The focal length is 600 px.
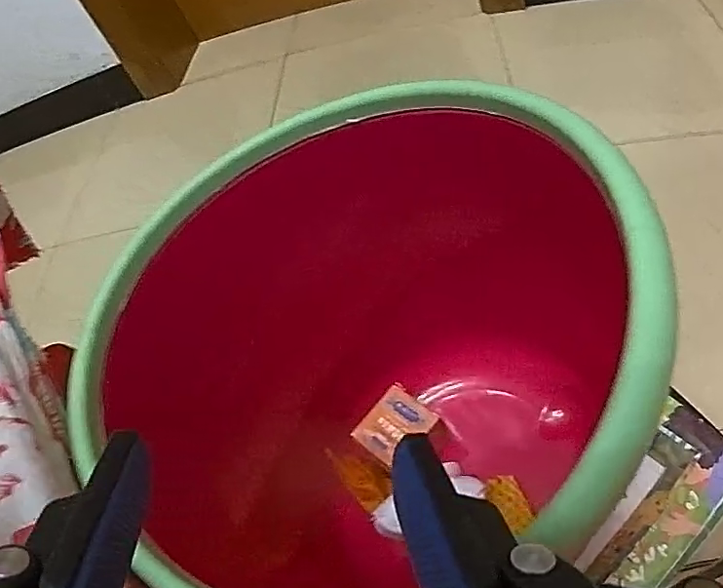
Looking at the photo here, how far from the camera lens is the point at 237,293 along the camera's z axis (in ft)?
1.074

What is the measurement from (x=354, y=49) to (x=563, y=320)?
1.101 meters

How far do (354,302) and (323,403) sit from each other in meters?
0.078

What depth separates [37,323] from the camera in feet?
3.606

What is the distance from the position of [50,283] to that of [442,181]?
1.107m

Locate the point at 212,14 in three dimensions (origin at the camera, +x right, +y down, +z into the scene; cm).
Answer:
(-38.0, -75.7, 145.5)

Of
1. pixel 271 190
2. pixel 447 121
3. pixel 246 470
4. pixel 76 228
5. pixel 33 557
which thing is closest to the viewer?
pixel 33 557

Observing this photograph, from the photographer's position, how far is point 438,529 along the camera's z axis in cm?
8.8

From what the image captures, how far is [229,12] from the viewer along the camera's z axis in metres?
1.450

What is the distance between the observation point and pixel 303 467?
385 mm

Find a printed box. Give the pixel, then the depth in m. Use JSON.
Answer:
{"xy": [679, 506], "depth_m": 0.358}

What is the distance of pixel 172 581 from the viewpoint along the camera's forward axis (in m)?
0.185

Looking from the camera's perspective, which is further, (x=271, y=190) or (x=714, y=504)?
(x=714, y=504)

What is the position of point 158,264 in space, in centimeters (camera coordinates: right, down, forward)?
(-10.1, -1.5, 28.9)

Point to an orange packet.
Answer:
(395, 421)

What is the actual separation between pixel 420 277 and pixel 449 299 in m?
0.029

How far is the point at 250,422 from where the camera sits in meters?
0.353

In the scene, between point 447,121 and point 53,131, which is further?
point 53,131

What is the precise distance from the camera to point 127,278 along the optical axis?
0.906 feet
